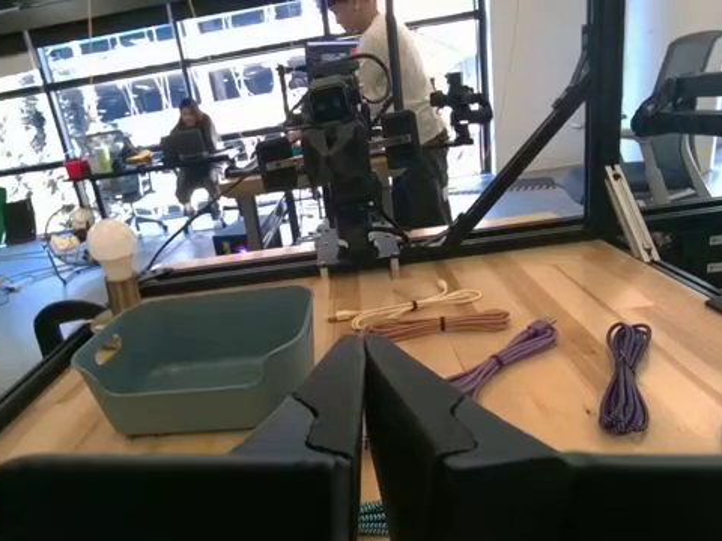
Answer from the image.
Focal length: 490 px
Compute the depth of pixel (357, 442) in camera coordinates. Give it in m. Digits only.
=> 0.06
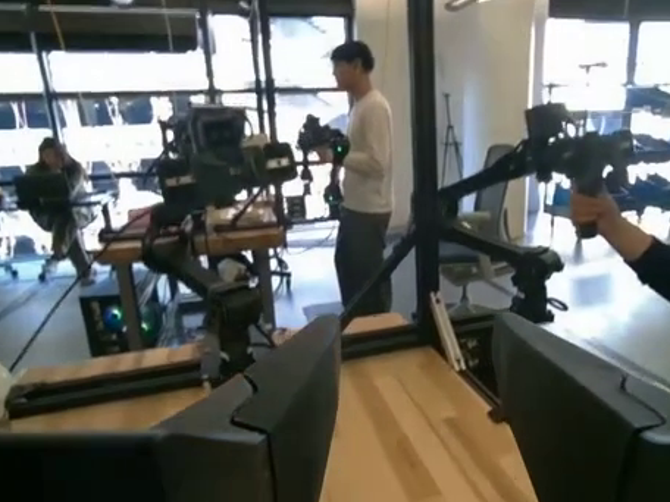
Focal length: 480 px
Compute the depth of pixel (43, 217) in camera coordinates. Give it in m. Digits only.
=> 3.71
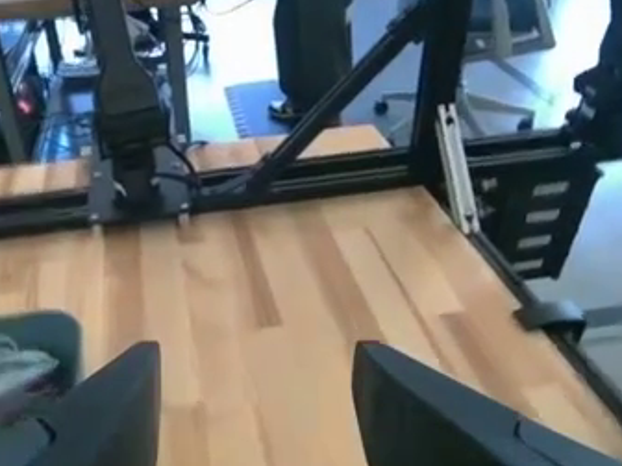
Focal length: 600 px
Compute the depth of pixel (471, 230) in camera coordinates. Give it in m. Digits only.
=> 0.73
